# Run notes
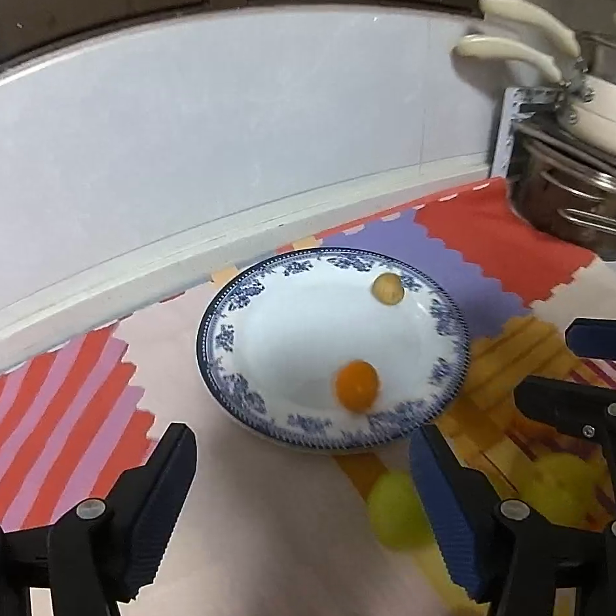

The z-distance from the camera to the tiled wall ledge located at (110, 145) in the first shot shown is 26.8 centimeters.
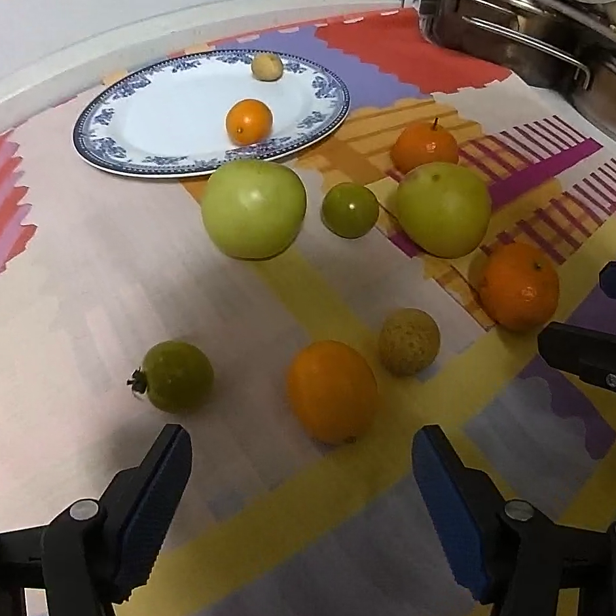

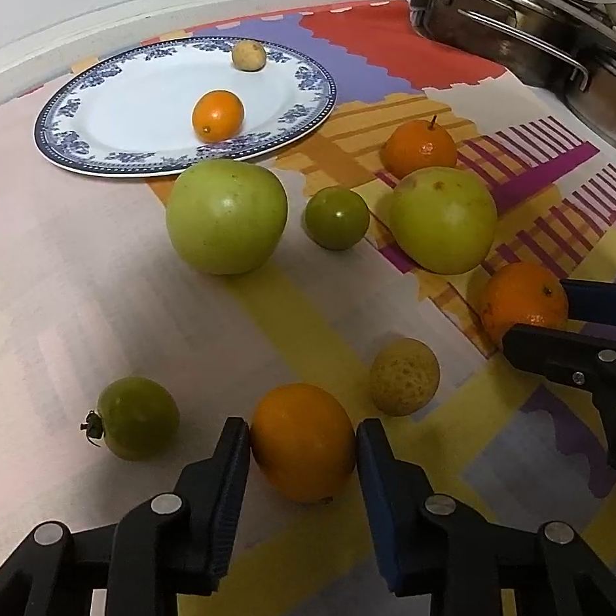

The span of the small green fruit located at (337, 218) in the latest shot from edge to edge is 3.0 centimeters.
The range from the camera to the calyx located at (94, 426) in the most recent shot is 11.4 centimeters.
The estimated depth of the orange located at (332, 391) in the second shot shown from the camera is 13.6 centimeters.
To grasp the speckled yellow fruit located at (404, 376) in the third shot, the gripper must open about 2.6 centimeters.
